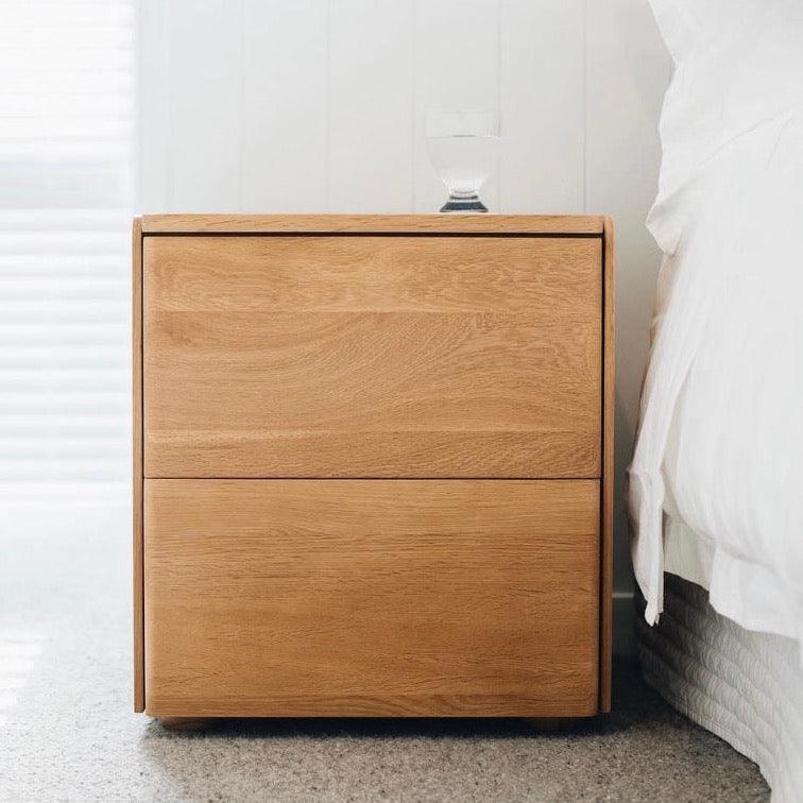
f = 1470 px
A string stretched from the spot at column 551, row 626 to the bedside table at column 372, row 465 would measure 24 cm.
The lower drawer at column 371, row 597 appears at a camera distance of 148 cm.
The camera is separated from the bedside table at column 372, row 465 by 148 cm.
